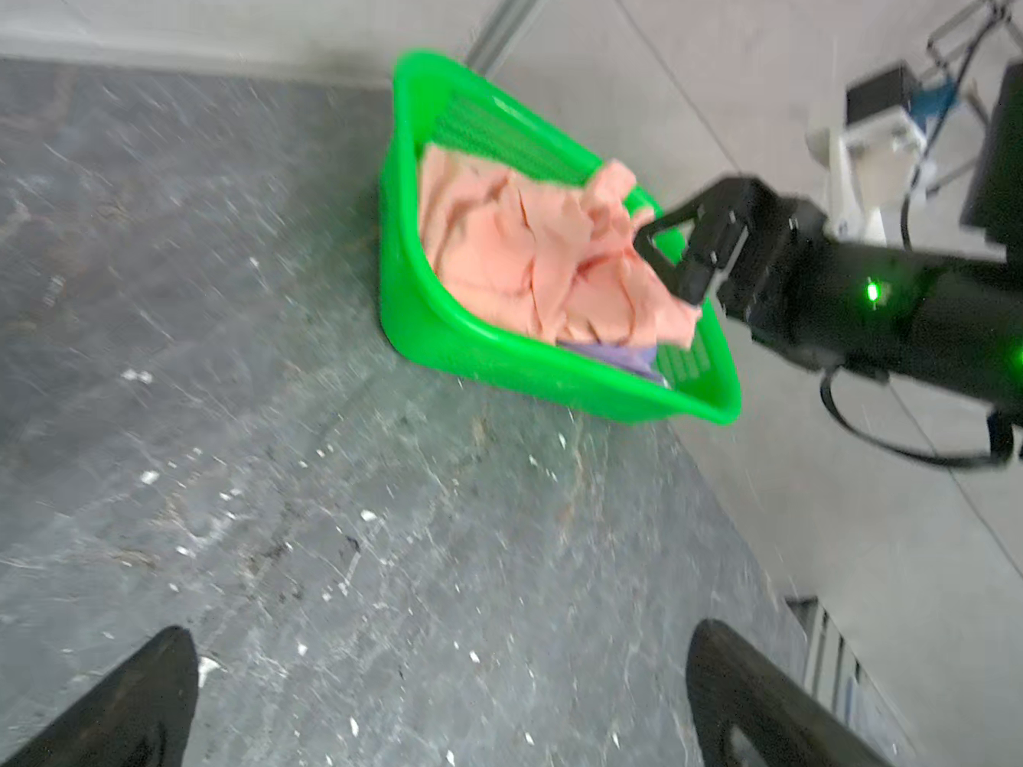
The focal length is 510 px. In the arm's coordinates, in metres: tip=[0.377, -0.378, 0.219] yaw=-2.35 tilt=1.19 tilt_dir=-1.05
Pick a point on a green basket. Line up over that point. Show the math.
Green basket: pixel (454, 110)
Going straight down, the gripper lands at: (197, 735)
Offset right in the image ≈ 0.083 m
Offset up in the image ≈ 0.424 m
Image right, in the arm's axes = (cos(yaw), sin(yaw)) = (cos(-2.35), sin(-2.35)) = (-0.703, -0.711)
Image up, in the arm's axes = (-sin(yaw), cos(yaw)) = (0.711, -0.703)
Move = offset right * image right + offset up * image up = 0.083 * (-0.703, -0.711) + 0.424 * (0.711, -0.703) = (0.243, -0.357) m
New position = tip + move = (0.377, -0.378) + (0.243, -0.357) = (0.620, -0.735) m
Distance to move = sqrt(0.243^2 + (-0.357)^2) = 0.432 m
Lined up already (within 0.02 m)? 0.432 >= 0.02, so no
